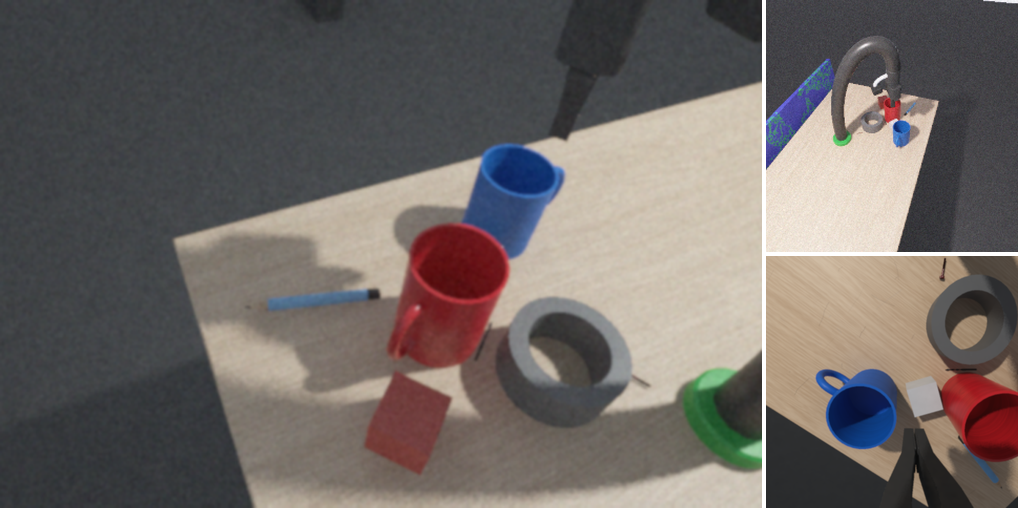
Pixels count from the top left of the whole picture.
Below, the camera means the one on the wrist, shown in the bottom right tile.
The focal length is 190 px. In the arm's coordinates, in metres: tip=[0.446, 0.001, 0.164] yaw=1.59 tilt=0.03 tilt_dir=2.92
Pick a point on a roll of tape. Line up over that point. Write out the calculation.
Roll of tape: pixel (994, 310)
Where the gripper would land: (904, 379)
Error right in the picture ≈ 0.121 m
Error up in the picture ≈ 0.104 m
Picture right, in the arm's axes = (cos(yaw), sin(yaw)) = (cos(1.59), sin(1.59)) = (-0.019, 1.000)
Picture up, in the arm's axes = (-sin(yaw), cos(yaw)) = (-1.000, -0.019)
Move = error right * picture right + error up * picture up = 0.121 * (-0.019, 1.000) + 0.104 * (-1.000, -0.019) = (-0.106, 0.119) m
Goal = tip + move = (0.446, 0.001) + (-0.106, 0.119) = (0.340, 0.120) m
Distance to move = sqrt((-0.106)^2 + 0.119^2) = 0.159 m
Lined up before moving (within 0.02 m)? 0.159 >= 0.02, so no
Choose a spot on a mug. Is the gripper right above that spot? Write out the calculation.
Mug: pixel (860, 407)
Where the gripper would land: (904, 379)
Error right in the picture ≈ -0.073 m
Error up in the picture ≈ -0.049 m
Picture right, in the arm's axes = (cos(yaw), sin(yaw)) = (cos(1.59), sin(1.59)) = (-0.019, 1.000)
Picture up, in the arm's axes = (-sin(yaw), cos(yaw)) = (-1.000, -0.019)
Move = error right * picture right + error up * picture up = -0.073 * (-0.019, 1.000) + (-0.049) * (-1.000, -0.019) = (0.050, -0.072) m
Goal = tip + move = (0.446, 0.001) + (0.050, -0.072) = (0.496, -0.071) m
Distance to move = sqrt(0.050^2 + (-0.072)^2) = 0.088 m
Lined up (within 0.02 m)? 0.088 >= 0.02, so no
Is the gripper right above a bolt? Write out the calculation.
Bolt: pixel (942, 275)
Where the gripper would land: (904, 379)
Error right in the picture ≈ 0.051 m
Error up in the picture ≈ 0.153 m
Picture right, in the arm's axes = (cos(yaw), sin(yaw)) = (cos(1.59), sin(1.59)) = (-0.019, 1.000)
Picture up, in the arm's axes = (-sin(yaw), cos(yaw)) = (-1.000, -0.019)
Move = error right * picture right + error up * picture up = 0.051 * (-0.019, 1.000) + 0.153 * (-1.000, -0.019) = (-0.154, 0.048) m
Goal = tip + move = (0.446, 0.001) + (-0.154, 0.048) = (0.292, 0.049) m
Distance to move = sqrt((-0.154)^2 + 0.048^2) = 0.161 m
Lined up (within 0.02 m)? 0.161 >= 0.02, so no
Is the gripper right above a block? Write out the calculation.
Block: pixel (924, 396)
Where the gripper would land: (904, 379)
Error right in the picture ≈ 0.027 m
Error up in the picture ≈ -0.016 m
Picture right, in the arm's axes = (cos(yaw), sin(yaw)) = (cos(1.59), sin(1.59)) = (-0.019, 1.000)
Picture up, in the arm's axes = (-sin(yaw), cos(yaw)) = (-1.000, -0.019)
Move = error right * picture right + error up * picture up = 0.027 * (-0.019, 1.000) + (-0.016) * (-1.000, -0.019) = (0.015, 0.027) m
Goal = tip + move = (0.446, 0.001) + (0.015, 0.027) = (0.461, 0.028) m
Distance to move = sqrt(0.015^2 + 0.027^2) = 0.031 m
Lined up (within 0.02 m)? 0.031 >= 0.02, so no
